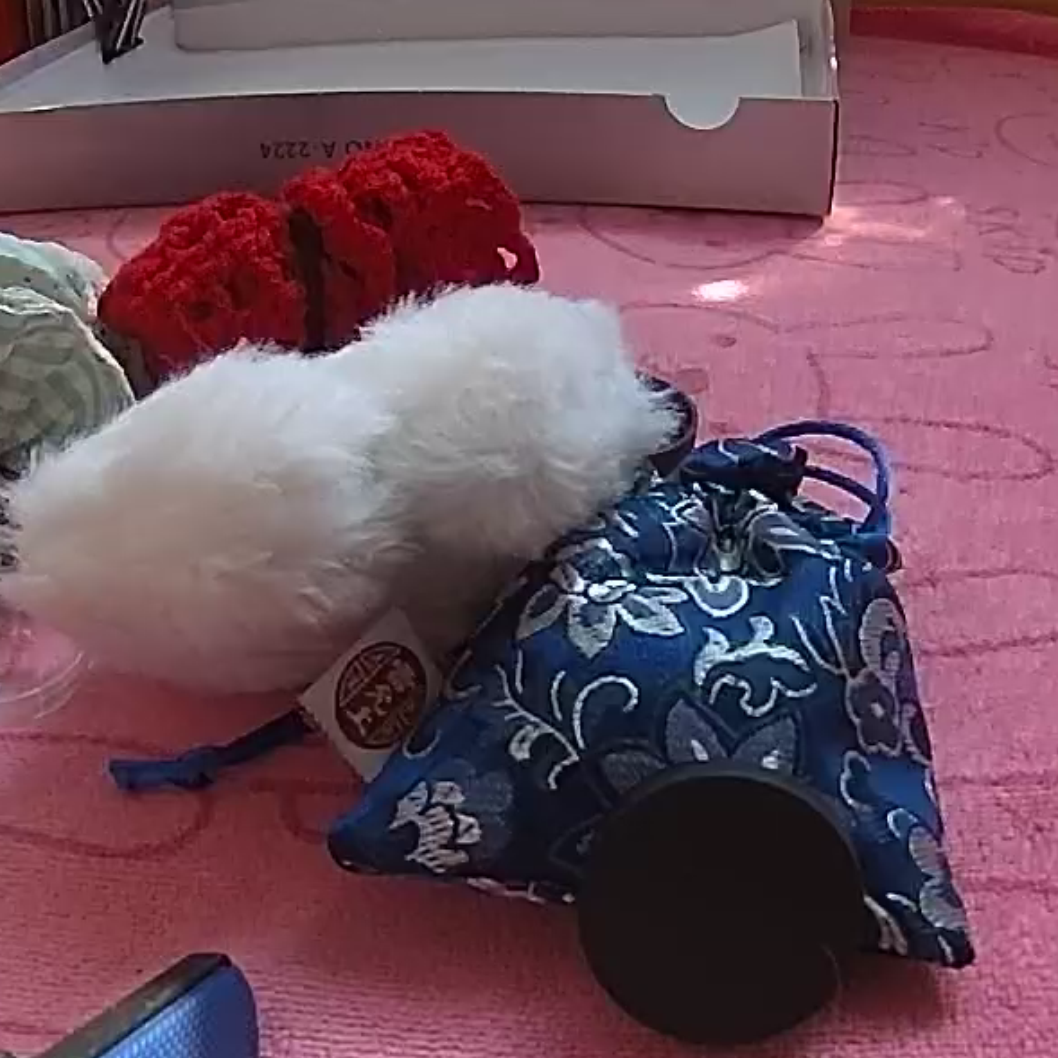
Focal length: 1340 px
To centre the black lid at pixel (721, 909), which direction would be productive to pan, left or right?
Right
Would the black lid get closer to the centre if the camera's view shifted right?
Yes
